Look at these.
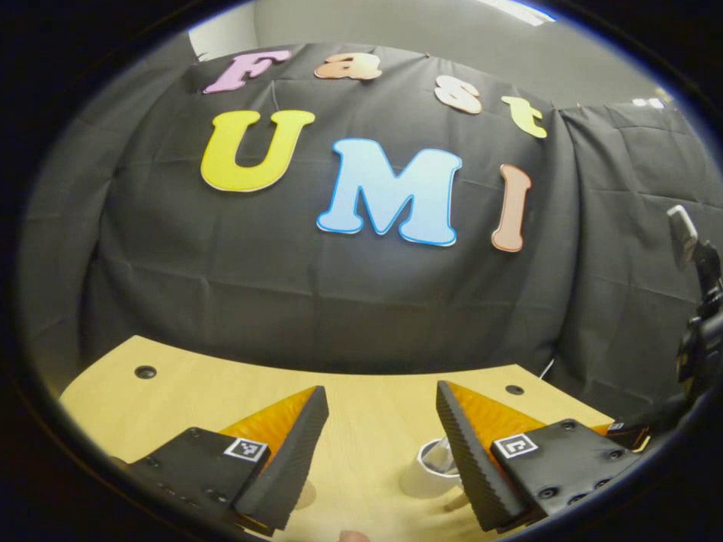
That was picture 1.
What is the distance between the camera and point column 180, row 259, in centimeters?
Roughly 62.1 cm.

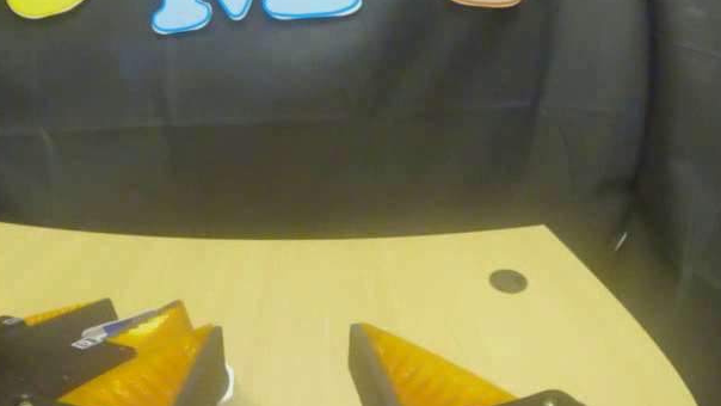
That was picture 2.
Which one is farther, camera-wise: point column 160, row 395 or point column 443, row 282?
Point column 443, row 282.

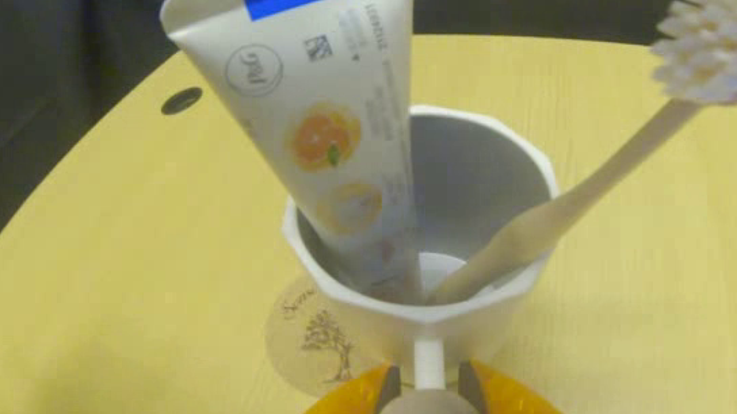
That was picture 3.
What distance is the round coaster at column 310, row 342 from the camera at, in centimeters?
Roughly 23.2 cm.

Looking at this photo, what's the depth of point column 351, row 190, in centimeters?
Roughly 10.0 cm.

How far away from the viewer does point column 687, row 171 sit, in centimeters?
Roughly 24.5 cm.

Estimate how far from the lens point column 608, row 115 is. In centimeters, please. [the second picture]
Roughly 59.3 cm.

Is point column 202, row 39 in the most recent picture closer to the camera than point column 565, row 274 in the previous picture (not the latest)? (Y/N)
Y.

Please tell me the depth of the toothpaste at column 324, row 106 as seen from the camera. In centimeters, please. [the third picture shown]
Roughly 8.1 cm.

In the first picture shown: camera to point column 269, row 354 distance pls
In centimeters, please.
Roughly 68.1 cm.

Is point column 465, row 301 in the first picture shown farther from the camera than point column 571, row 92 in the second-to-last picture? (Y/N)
Y.

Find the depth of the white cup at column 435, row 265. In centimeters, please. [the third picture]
Roughly 19.4 cm.

